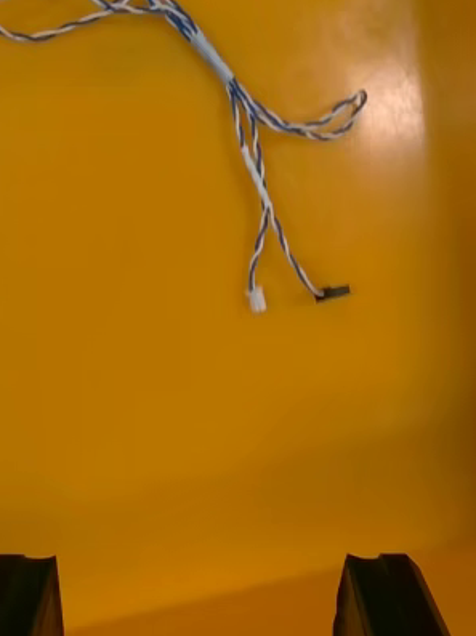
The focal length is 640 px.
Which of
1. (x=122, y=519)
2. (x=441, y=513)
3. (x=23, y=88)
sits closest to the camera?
(x=23, y=88)

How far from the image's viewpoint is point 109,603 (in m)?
0.239

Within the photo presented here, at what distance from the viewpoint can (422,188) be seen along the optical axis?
0.242 metres

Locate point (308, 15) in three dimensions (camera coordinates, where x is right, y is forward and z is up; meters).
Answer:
(0.026, 0.224, 0.110)

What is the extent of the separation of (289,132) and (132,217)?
0.213ft

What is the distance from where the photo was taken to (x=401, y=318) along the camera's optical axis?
0.810 feet

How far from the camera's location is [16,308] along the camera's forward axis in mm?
218

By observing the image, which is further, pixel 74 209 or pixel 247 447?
pixel 247 447

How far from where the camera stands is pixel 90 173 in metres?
0.216

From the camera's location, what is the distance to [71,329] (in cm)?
22.2

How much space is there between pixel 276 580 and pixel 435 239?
144 millimetres

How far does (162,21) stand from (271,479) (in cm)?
17.2

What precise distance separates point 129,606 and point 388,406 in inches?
4.84

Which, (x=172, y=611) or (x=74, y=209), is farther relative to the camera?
(x=172, y=611)

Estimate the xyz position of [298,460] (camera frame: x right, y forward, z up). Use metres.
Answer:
(0.023, 0.246, -0.054)

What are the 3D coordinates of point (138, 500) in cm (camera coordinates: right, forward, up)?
(-3.7, 23.6, -6.7)

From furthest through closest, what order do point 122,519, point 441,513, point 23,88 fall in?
point 441,513, point 122,519, point 23,88

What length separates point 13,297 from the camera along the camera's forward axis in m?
0.217

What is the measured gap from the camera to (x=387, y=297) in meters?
0.244

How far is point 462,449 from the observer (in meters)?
0.260

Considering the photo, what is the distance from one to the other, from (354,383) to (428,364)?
0.031 metres

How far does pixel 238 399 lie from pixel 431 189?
0.108 metres

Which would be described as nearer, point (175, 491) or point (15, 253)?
point (15, 253)
